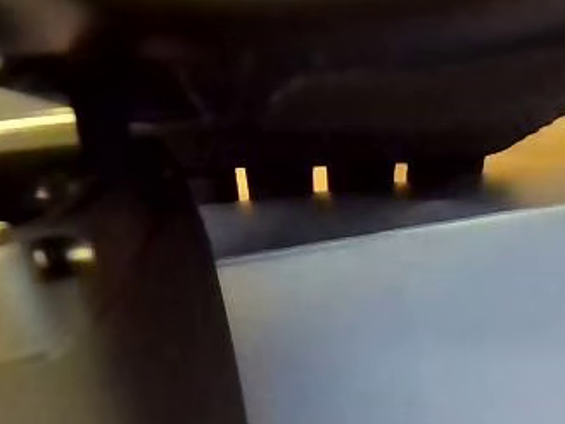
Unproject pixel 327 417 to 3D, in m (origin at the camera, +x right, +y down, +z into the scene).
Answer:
(0.010, 0.046, 0.112)

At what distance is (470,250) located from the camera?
0.359ft

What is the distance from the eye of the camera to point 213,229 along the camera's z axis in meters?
0.088

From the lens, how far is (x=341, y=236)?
0.103 meters

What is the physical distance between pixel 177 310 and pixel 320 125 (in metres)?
0.032

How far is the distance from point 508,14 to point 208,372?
61mm

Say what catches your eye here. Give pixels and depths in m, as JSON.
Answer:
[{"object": "folder", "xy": [498, 388], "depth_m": 0.117}]

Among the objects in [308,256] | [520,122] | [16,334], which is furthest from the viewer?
[308,256]

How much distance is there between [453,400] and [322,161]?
0.068 m

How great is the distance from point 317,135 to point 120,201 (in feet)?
0.119

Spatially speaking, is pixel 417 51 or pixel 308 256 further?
pixel 308 256

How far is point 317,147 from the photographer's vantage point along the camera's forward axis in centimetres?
8.2

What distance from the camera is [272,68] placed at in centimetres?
5.4

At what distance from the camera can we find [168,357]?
0.232 feet

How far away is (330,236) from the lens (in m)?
0.103

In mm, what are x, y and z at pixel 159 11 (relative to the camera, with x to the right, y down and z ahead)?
(-9, -15, 42)

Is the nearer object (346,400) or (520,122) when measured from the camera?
(520,122)

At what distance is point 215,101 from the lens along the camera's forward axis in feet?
0.173
